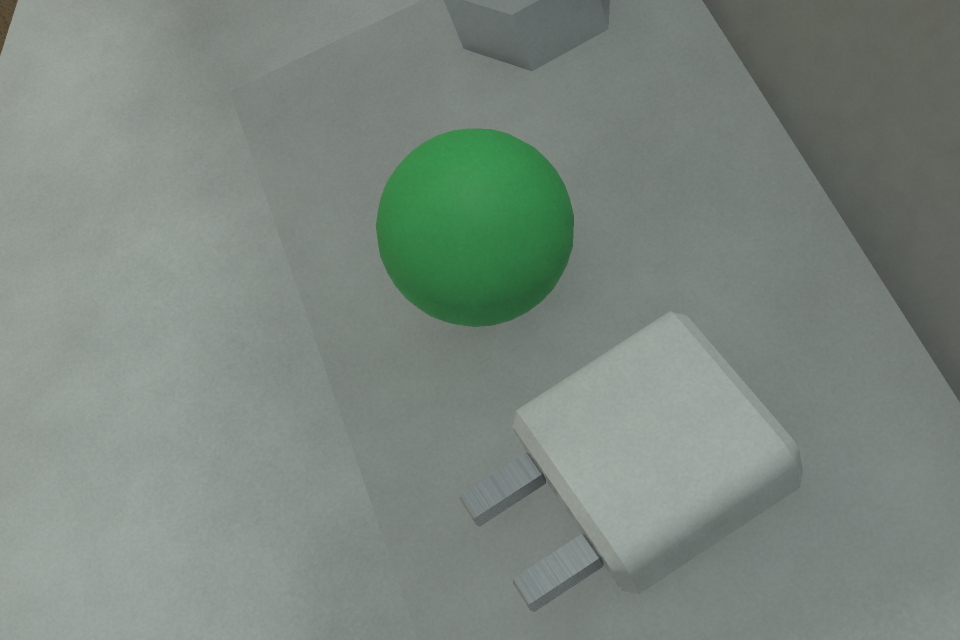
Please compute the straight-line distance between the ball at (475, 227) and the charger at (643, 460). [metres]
0.058 meters

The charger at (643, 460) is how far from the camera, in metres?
0.262 meters

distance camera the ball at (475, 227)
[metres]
0.278 meters

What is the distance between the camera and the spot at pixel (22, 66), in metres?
0.409 meters

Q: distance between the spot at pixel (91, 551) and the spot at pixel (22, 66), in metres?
0.169 meters

